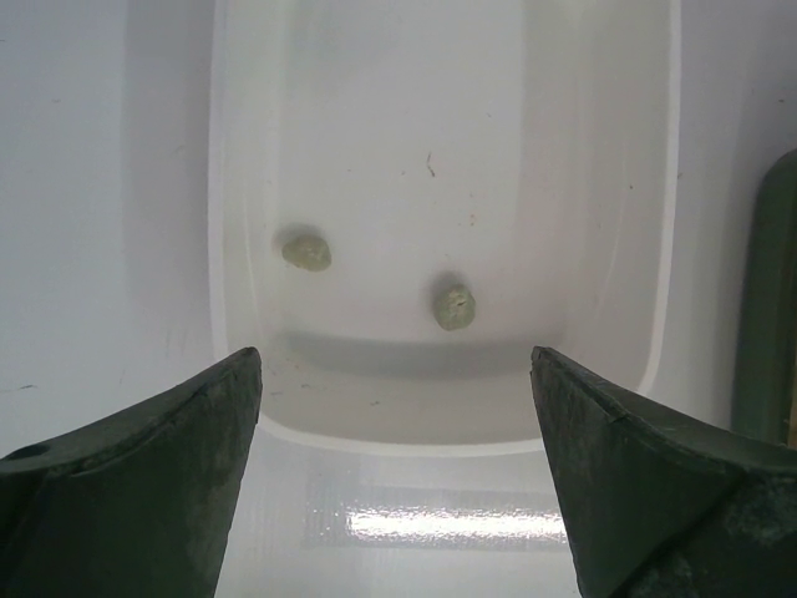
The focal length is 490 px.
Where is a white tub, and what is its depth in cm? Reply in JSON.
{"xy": [486, 143], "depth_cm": 36.3}
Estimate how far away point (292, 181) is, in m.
0.348
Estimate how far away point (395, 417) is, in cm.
32.1
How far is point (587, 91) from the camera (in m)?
0.365
